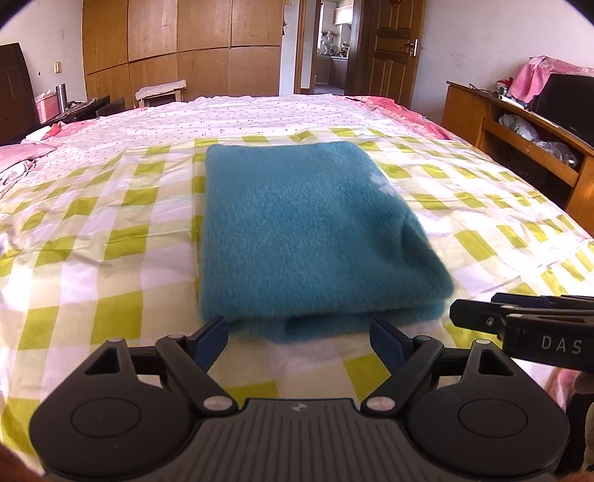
Between the open dark wooden door @ (394,48) and the tall brown wooden wardrobe @ (178,52), the lens is nearest to the tall brown wooden wardrobe.
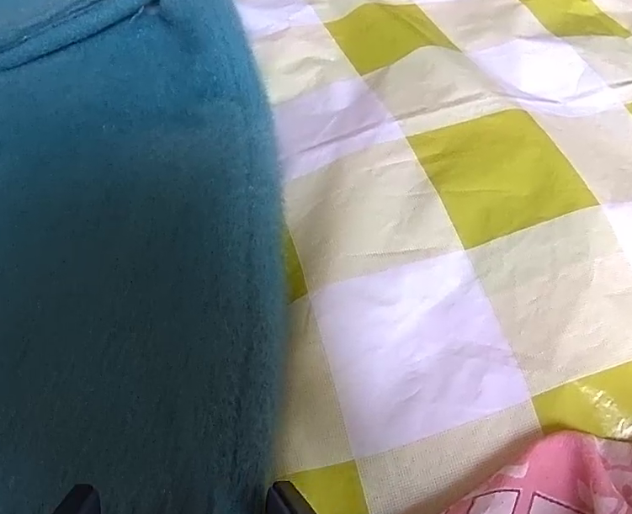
Between the point at (326,84) and the green-and-white chequered cover @ (519,145), the lens is nearest to the green-and-white chequered cover @ (519,145).
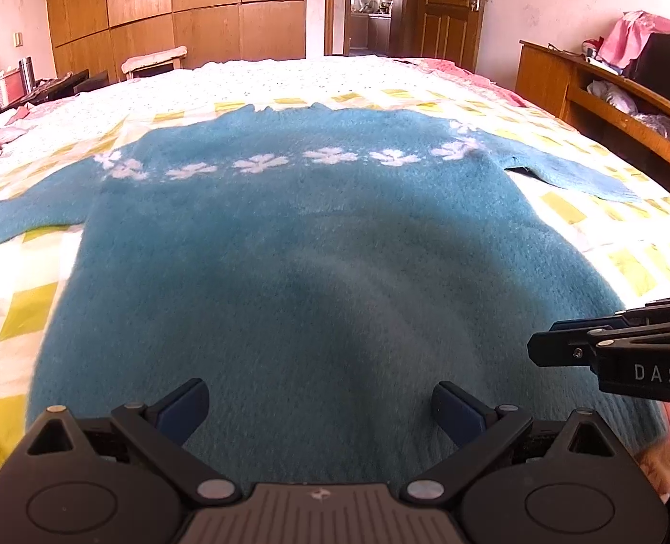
Between the door @ (449,12) and the teal knit sweater @ (308,266), the lens is nearest to the teal knit sweater.
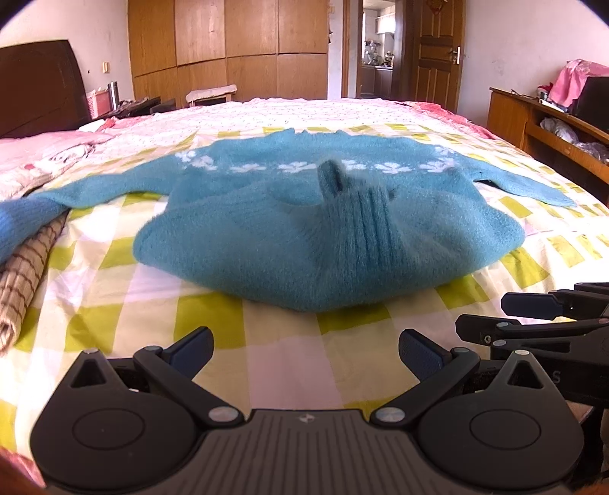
Between the point at (254,83) and the yellow-and-white checked sheet @ (228,342), the lens is nearest to the yellow-and-white checked sheet @ (228,342).
